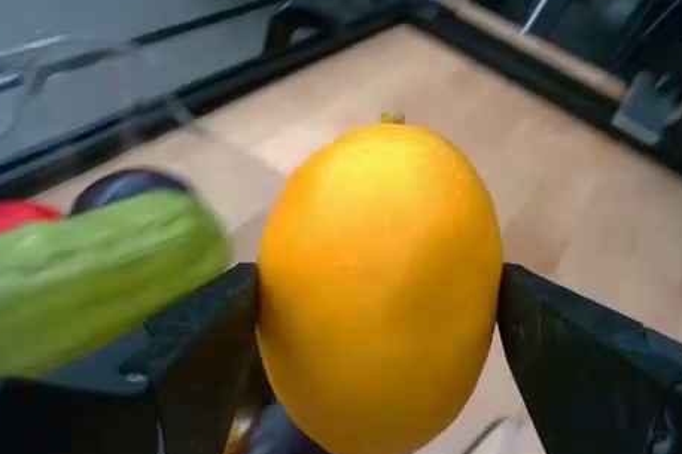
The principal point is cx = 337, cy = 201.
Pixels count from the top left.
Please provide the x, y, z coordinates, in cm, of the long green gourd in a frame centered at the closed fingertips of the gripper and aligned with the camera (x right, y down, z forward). (-9.9, 1.0, 1.7)
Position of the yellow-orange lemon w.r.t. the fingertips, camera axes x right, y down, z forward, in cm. (-0.2, -0.9, -2.4)
